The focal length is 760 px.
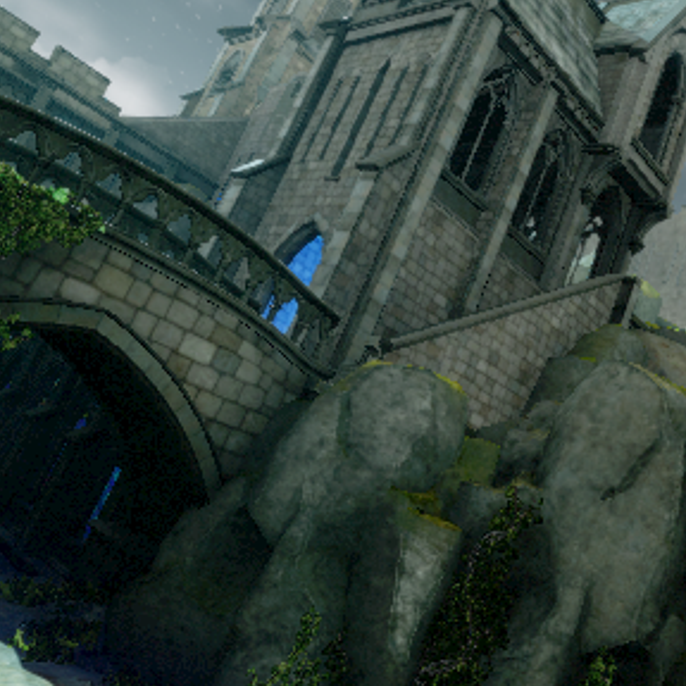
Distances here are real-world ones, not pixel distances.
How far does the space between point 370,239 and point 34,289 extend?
30.2ft

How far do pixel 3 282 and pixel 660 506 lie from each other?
35.9ft

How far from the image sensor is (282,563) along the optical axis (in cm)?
1352

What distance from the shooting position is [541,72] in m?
23.1

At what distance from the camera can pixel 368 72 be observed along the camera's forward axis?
24.9 m

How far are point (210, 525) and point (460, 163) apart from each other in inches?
827

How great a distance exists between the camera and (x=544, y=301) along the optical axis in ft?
68.6

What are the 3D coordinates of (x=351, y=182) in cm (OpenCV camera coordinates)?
(41, -484, 2290)

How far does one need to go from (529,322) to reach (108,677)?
12.6 meters

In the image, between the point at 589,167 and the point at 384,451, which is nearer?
the point at 384,451

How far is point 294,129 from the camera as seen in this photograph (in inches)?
1028

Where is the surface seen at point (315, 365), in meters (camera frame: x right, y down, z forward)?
(-0.40, 0.41, 15.87)

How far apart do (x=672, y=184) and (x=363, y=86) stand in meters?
12.2

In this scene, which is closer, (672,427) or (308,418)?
(672,427)

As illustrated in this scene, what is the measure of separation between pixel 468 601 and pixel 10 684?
6898 mm

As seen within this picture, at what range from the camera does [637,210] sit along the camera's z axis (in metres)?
27.5

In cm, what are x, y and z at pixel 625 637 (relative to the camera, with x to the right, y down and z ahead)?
(460, 475, 1194)

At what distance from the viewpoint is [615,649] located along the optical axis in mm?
12027

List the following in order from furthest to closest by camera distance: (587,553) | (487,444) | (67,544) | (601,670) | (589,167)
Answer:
(589,167), (67,544), (487,444), (587,553), (601,670)

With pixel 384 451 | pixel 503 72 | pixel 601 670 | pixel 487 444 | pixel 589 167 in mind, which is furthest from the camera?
pixel 589 167

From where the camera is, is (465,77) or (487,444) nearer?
(487,444)

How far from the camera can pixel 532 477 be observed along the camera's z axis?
14.4 m

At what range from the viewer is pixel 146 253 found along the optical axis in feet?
44.7
